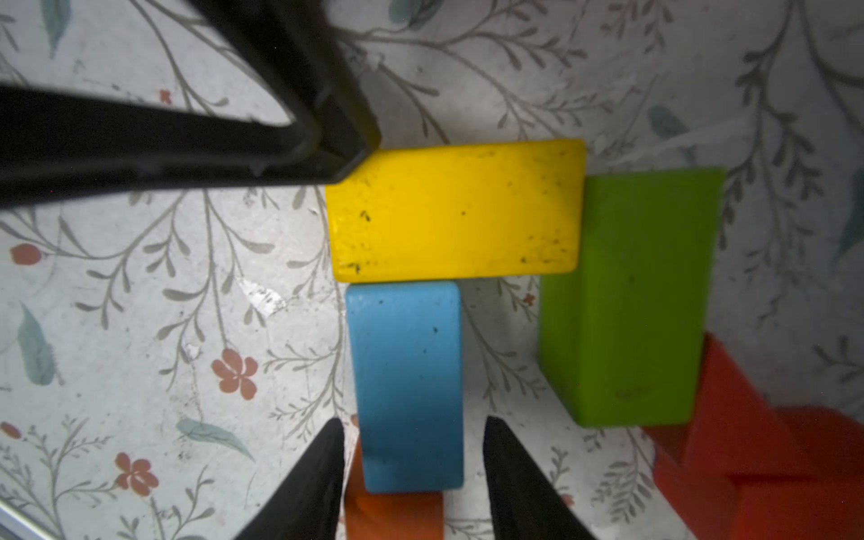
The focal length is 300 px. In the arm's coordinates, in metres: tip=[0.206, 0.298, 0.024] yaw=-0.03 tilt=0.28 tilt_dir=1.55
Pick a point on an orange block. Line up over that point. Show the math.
Orange block: pixel (392, 516)
Going straight down, the gripper lands at: (420, 437)
Error right in the picture ≈ -0.008 m
Error up in the picture ≈ -0.015 m
Picture right, in the arm's axes = (cos(yaw), sin(yaw)) = (cos(-0.03), sin(-0.03)) = (1.000, -0.030)
Picture up, in the arm's axes = (-sin(yaw), cos(yaw)) = (0.030, 1.000)
Move = error right · picture right + error up · picture up = -0.008 · (1.000, -0.030) + (-0.015) · (0.030, 1.000) = (-0.008, -0.015) m
Goal = tip + move = (0.206, 0.298) + (-0.008, -0.015) = (0.198, 0.283) m
Distance to move = √((-0.008)² + (-0.015)²) = 0.017 m
Lined up before moving (within 0.02 m)? 0.017 < 0.02, so yes
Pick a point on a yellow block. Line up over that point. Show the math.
Yellow block: pixel (455, 210)
Going straight down, the gripper lands at: (420, 437)
Error right in the picture ≈ 0.007 m
Error up in the picture ≈ 0.065 m
Picture right, in the arm's axes = (cos(yaw), sin(yaw)) = (cos(-0.03), sin(-0.03)) = (1.000, -0.030)
Picture up, in the arm's axes = (-sin(yaw), cos(yaw)) = (0.030, 1.000)
Move = error right · picture right + error up · picture up = 0.007 · (1.000, -0.030) + 0.065 · (0.030, 1.000) = (0.009, 0.065) m
Goal = tip + move = (0.206, 0.298) + (0.009, 0.065) = (0.215, 0.363) m
Distance to move = √(0.009² + 0.065²) = 0.066 m
Lined up before moving (within 0.02 m)? 0.066 ≥ 0.02, so no
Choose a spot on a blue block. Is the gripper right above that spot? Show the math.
Blue block: pixel (403, 374)
Going straight down, the gripper lands at: (420, 437)
Error right in the picture ≈ -0.005 m
Error up in the picture ≈ 0.027 m
Picture right, in the arm's axes = (cos(yaw), sin(yaw)) = (cos(-0.03), sin(-0.03)) = (1.000, -0.030)
Picture up, in the arm's axes = (-sin(yaw), cos(yaw)) = (0.030, 1.000)
Move = error right · picture right + error up · picture up = -0.005 · (1.000, -0.030) + 0.027 · (0.030, 1.000) = (-0.004, 0.027) m
Goal = tip + move = (0.206, 0.298) + (-0.004, 0.027) = (0.202, 0.325) m
Distance to move = √((-0.004)² + 0.027²) = 0.027 m
Lined up (within 0.02 m)? 0.027 ≥ 0.02, so no
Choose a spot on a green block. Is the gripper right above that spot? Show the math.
Green block: pixel (631, 300)
Going straight down, the gripper lands at: (420, 437)
Error right in the picture ≈ 0.049 m
Error up in the picture ≈ 0.046 m
Picture right, in the arm's axes = (cos(yaw), sin(yaw)) = (cos(-0.03), sin(-0.03)) = (1.000, -0.030)
Picture up, in the arm's axes = (-sin(yaw), cos(yaw)) = (0.030, 1.000)
Move = error right · picture right + error up · picture up = 0.049 · (1.000, -0.030) + 0.046 · (0.030, 1.000) = (0.050, 0.045) m
Goal = tip + move = (0.206, 0.298) + (0.050, 0.045) = (0.256, 0.343) m
Distance to move = √(0.050² + 0.045²) = 0.067 m
Lined up (within 0.02 m)? 0.067 ≥ 0.02, so no
